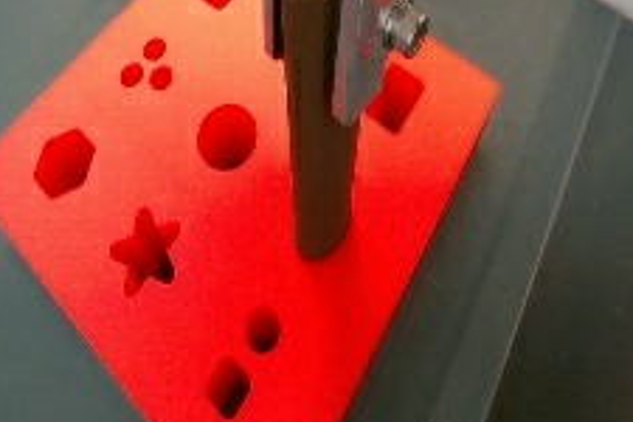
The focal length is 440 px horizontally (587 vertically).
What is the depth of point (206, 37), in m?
0.289
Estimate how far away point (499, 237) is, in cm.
27.7
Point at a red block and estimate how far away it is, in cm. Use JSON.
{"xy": [246, 355], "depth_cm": 20.7}
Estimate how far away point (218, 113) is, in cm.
26.9
